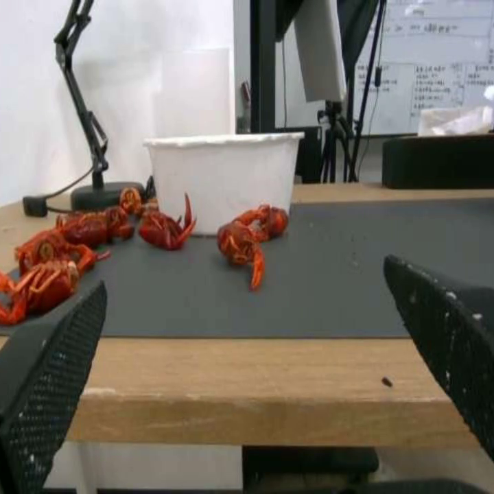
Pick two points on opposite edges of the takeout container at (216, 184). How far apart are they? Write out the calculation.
True size ~ 17.9 cm
Endpoints: (155, 187), (293, 181)
Size in the image = sqrt((293 - 155)**2 + (187 - 181)**2) = 138 px
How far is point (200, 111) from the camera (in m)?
0.739
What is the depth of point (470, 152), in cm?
62.8
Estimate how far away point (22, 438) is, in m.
0.070
